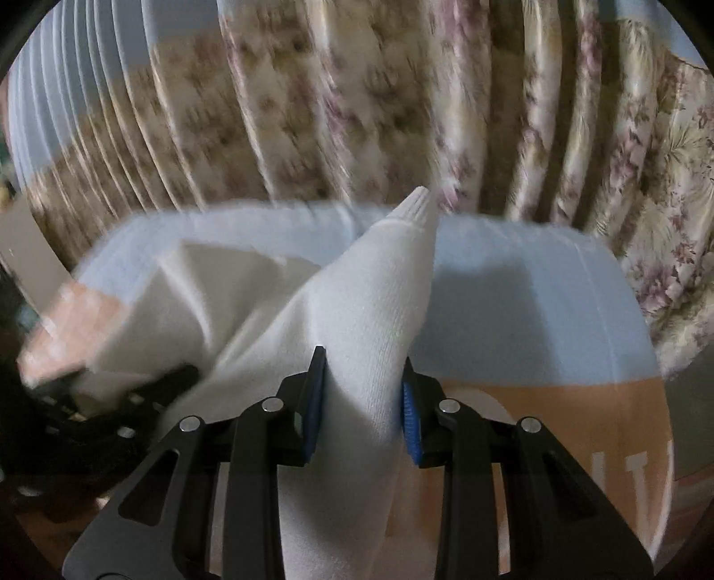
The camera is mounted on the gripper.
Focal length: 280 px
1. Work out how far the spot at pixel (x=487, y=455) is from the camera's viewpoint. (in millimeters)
roughly 54 mm
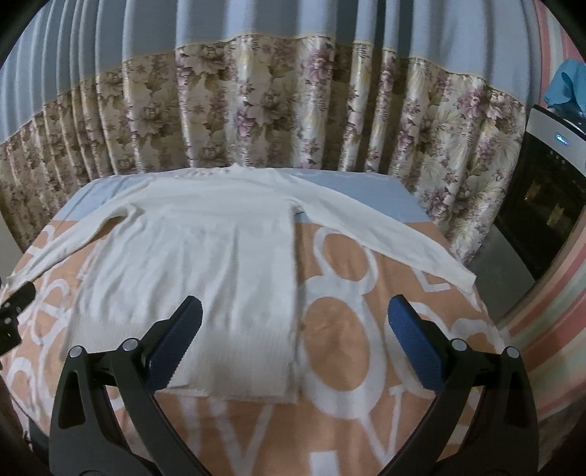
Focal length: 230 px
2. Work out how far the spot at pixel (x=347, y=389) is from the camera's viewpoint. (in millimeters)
roughly 197 mm
